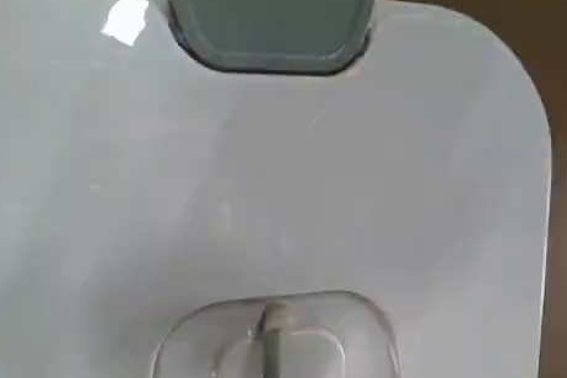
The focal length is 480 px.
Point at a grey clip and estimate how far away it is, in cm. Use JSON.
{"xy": [254, 20], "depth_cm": 15.2}
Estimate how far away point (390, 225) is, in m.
0.18
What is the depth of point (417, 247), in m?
0.19
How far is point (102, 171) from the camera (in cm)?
15.1
